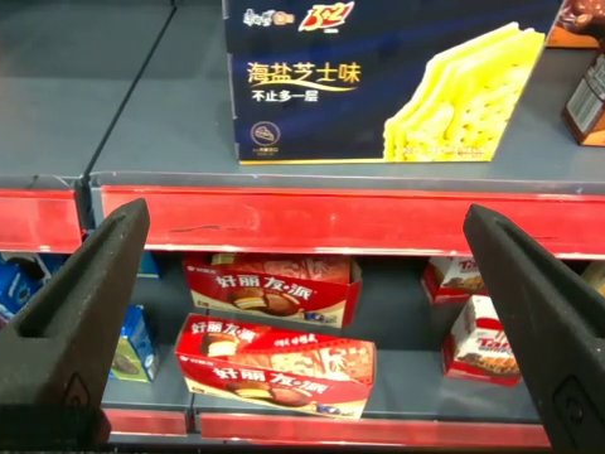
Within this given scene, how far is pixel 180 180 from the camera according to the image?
256 millimetres

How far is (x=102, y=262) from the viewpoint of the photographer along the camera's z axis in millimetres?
89

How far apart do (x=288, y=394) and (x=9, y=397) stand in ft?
1.669

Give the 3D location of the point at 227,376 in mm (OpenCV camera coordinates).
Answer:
(-97, 191, 522)

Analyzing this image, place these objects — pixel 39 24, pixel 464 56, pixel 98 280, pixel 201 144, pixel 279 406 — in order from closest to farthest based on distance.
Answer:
pixel 98 280 < pixel 464 56 < pixel 201 144 < pixel 39 24 < pixel 279 406

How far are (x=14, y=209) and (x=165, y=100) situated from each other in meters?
0.132

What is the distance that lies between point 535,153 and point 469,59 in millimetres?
95

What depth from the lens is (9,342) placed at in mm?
69

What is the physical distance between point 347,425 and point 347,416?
2.2 cm

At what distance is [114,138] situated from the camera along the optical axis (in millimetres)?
279

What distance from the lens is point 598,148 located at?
28.3 cm

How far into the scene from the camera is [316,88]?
226mm

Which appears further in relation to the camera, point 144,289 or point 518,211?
point 144,289

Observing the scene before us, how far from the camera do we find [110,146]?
0.893 feet

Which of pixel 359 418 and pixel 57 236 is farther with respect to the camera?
pixel 359 418

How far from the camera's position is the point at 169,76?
1.116 feet

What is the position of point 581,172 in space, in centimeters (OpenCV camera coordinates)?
(17.3, -3.4, 26.5)

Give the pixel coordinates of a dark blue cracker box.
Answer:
(385, 76)
